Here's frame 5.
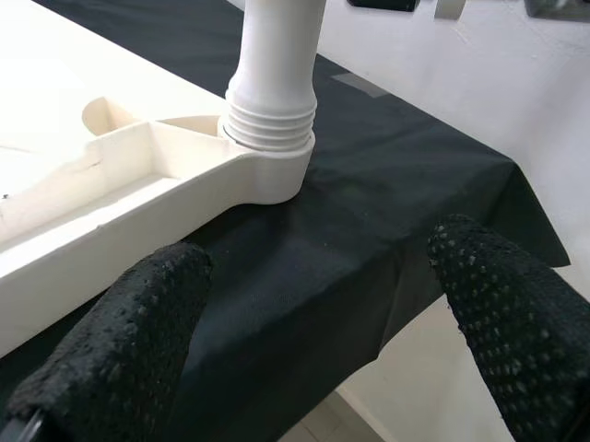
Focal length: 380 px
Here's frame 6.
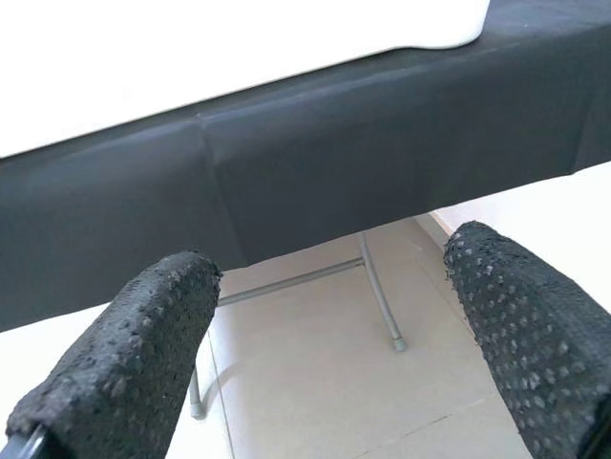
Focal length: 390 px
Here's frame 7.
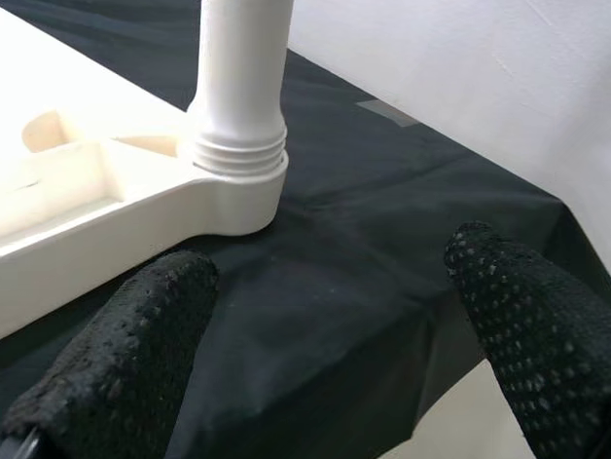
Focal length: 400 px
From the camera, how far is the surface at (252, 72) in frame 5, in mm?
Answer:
193
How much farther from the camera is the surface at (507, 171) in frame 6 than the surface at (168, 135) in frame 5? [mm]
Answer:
116
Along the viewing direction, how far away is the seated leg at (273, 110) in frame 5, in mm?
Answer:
198
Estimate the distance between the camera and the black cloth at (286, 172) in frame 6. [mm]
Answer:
260
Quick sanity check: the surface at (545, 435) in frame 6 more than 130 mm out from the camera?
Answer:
nope
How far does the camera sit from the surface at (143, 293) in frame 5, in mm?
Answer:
68
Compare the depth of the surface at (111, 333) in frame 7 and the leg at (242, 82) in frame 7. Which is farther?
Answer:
leg at (242, 82) in frame 7
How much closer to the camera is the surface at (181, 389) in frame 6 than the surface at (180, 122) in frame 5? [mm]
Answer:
133
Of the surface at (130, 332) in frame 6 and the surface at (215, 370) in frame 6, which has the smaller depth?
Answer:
surface at (130, 332) in frame 6
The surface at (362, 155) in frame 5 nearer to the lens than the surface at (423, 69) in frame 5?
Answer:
yep
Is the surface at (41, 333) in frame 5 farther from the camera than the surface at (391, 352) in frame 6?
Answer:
nope
